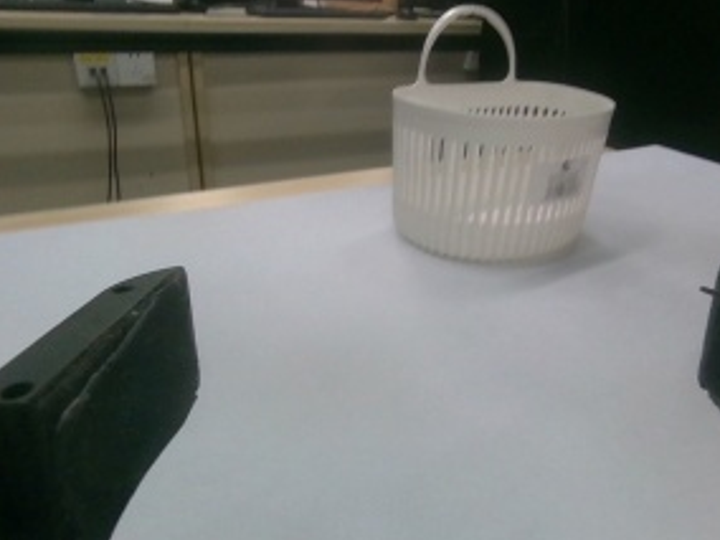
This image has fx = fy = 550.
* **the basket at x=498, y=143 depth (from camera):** 32.8 centimeters
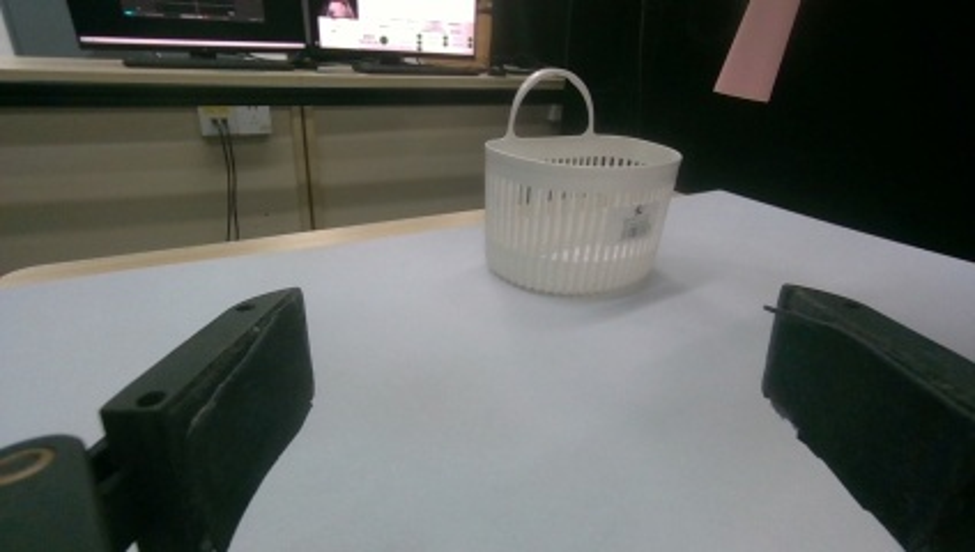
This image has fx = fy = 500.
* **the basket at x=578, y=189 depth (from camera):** 33.5 centimeters
